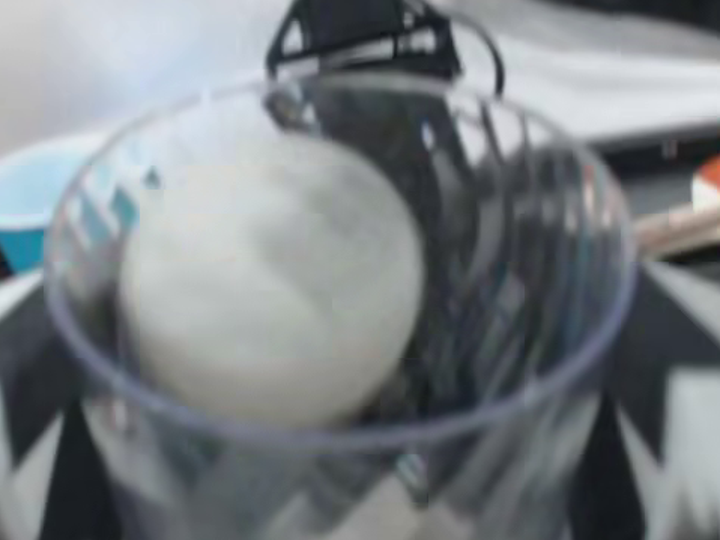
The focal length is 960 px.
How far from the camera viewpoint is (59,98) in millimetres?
870

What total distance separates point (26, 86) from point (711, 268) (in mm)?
610

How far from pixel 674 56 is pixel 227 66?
0.395 meters

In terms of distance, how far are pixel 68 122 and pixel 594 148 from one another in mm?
482

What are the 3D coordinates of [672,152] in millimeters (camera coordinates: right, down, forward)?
(225, -85, 695)

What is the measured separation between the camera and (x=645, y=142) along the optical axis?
0.696m

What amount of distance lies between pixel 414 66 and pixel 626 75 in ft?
1.218

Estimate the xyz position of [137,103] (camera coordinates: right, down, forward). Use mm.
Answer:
(-208, -156, 886)

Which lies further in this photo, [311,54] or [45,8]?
[45,8]

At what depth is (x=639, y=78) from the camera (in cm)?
79.7

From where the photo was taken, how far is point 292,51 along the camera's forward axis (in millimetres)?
506

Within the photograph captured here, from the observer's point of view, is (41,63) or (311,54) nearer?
(311,54)

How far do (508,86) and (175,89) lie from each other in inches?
12.05

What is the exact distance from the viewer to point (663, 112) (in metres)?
0.744

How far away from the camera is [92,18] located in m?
0.837

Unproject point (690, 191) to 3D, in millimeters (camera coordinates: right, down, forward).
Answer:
(225, -53, 658)

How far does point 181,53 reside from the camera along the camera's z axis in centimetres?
86.7

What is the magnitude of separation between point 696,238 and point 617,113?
0.641 ft

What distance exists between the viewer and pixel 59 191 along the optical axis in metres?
0.578

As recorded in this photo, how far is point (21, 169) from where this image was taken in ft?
1.879
